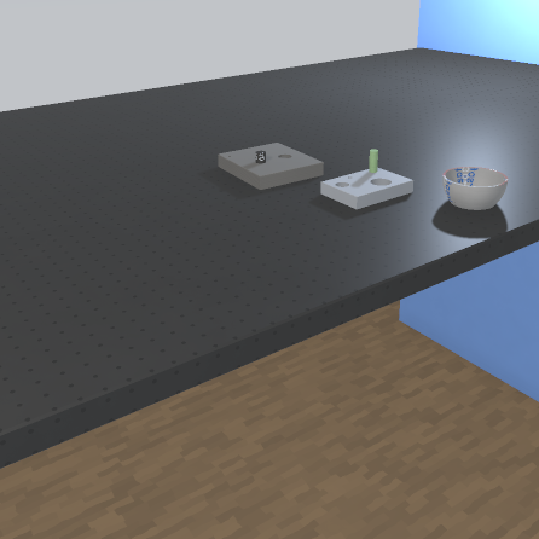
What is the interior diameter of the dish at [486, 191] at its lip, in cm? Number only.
7.0
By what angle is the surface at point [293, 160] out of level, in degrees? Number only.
2
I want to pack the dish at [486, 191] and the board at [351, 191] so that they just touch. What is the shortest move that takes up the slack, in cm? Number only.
3.9
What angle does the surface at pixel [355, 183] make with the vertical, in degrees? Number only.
89
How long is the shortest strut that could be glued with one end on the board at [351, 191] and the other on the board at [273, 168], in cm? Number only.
5.4
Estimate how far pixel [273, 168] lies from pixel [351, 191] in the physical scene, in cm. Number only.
12.7
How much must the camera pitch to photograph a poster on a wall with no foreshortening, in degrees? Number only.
27
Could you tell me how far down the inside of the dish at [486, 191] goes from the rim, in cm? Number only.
2.7
